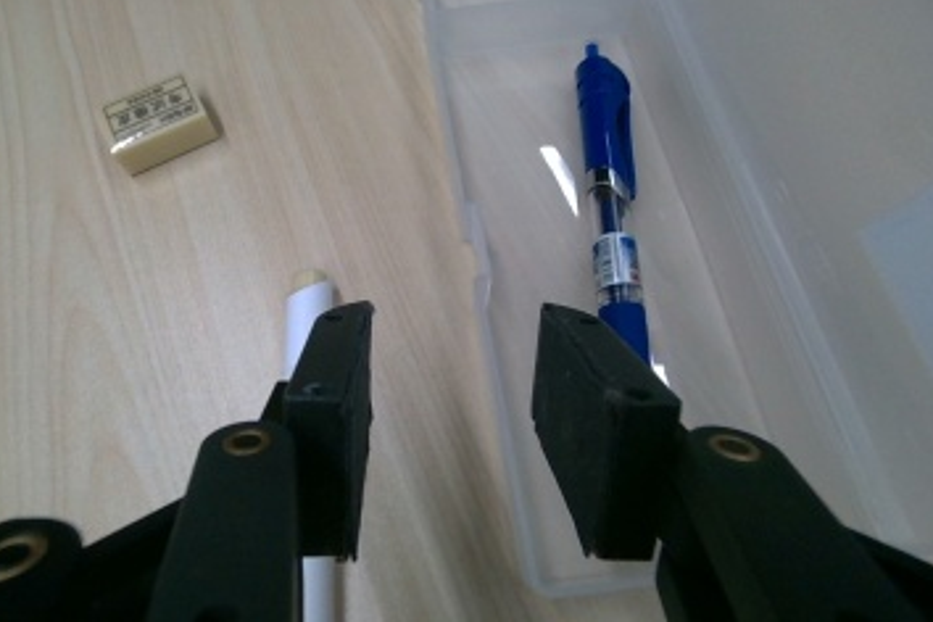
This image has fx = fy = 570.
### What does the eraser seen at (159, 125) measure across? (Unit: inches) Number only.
1.2

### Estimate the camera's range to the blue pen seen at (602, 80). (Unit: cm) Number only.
17.7

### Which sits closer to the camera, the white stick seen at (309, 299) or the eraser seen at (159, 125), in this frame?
white stick

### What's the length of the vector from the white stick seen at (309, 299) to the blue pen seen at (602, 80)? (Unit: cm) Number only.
11.3

